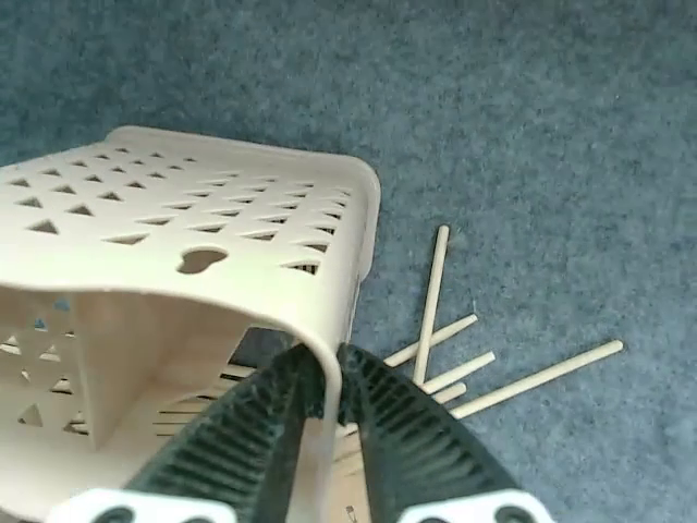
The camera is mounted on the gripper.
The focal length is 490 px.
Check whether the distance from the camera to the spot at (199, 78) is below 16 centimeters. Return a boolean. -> false
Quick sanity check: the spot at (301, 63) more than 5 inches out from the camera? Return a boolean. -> true
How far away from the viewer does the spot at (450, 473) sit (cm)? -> 8
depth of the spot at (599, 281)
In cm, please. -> 26
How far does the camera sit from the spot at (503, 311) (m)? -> 0.26
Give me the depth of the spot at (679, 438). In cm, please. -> 25
